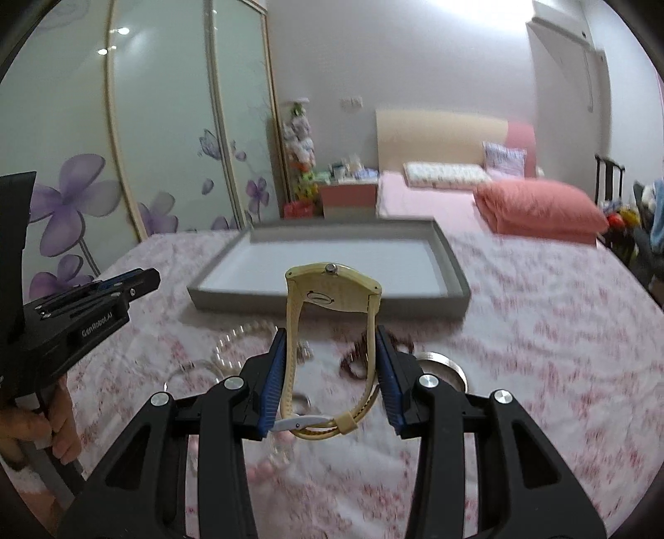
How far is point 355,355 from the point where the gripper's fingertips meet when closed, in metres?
0.102

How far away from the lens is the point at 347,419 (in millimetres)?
91

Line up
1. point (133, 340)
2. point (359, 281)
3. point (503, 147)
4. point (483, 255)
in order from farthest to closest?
point (503, 147)
point (483, 255)
point (133, 340)
point (359, 281)

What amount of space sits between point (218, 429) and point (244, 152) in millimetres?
1857

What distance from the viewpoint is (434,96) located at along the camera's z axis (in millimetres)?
1633

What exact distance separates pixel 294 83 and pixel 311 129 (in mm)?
475

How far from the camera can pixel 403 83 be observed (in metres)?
1.639

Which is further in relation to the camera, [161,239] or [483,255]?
[161,239]

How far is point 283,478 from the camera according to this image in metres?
0.129

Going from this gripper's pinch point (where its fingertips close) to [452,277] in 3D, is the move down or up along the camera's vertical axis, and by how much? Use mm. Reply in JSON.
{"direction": "up", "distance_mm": 27}

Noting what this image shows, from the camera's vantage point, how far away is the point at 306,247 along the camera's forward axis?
16.20 inches

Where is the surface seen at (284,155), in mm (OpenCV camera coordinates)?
(-430, -1038, 2143)

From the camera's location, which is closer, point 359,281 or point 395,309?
point 359,281

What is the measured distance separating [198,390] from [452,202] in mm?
1536

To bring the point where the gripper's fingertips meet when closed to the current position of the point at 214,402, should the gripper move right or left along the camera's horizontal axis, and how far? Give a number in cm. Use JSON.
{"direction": "left", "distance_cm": 3.7}

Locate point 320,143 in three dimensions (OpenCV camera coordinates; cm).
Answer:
(-9.9, -110.3, 206.0)

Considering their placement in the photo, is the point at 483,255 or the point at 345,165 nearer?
the point at 483,255

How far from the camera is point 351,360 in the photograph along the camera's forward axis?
0.709 feet

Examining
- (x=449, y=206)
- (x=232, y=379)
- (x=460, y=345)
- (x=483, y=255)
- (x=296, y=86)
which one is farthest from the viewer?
(x=296, y=86)

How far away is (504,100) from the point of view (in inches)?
57.28

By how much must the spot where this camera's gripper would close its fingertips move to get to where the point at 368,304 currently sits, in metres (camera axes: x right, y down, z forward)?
(0.015, -0.021, -0.015)

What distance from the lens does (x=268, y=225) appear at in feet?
1.449

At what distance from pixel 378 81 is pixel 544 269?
2077 millimetres

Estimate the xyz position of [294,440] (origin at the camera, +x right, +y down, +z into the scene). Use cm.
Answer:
(-2.8, 12.5, 15.6)

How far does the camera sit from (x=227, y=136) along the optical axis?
135.3 centimetres

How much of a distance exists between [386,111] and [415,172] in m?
0.617

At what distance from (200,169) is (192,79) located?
56.4 centimetres
